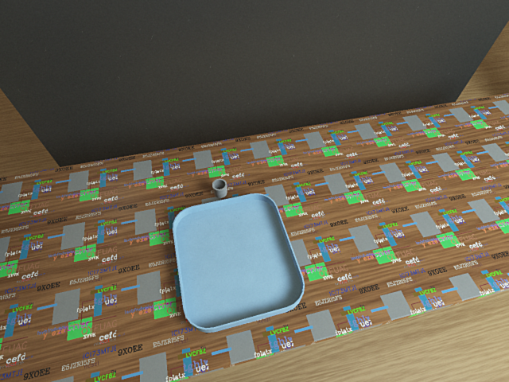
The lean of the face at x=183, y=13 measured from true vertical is 0 degrees.
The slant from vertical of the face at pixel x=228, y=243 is 90 degrees.
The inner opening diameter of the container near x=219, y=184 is 3 centimetres.
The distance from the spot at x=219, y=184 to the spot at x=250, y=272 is 23 centimetres.
